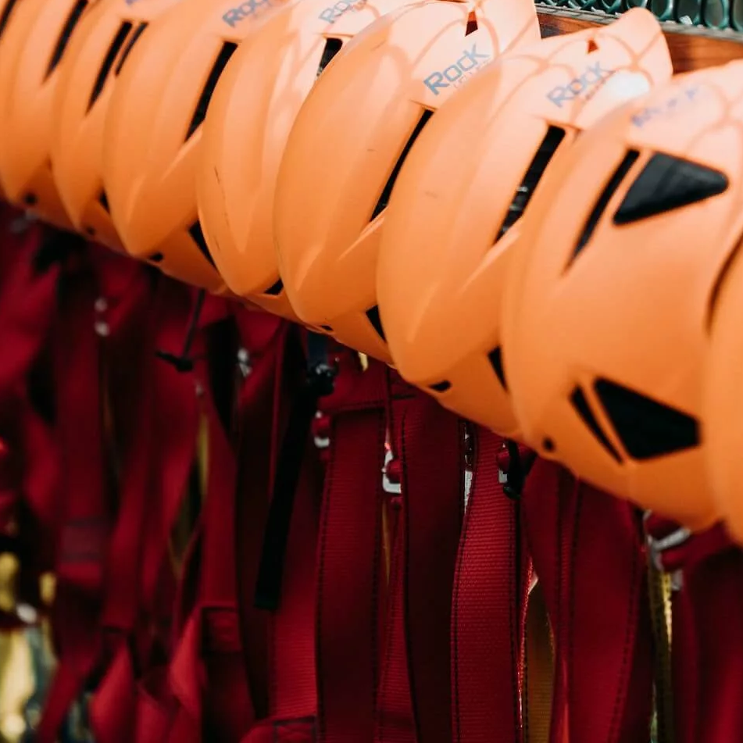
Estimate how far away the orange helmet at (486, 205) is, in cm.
267.8
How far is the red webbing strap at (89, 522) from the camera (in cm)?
354.9
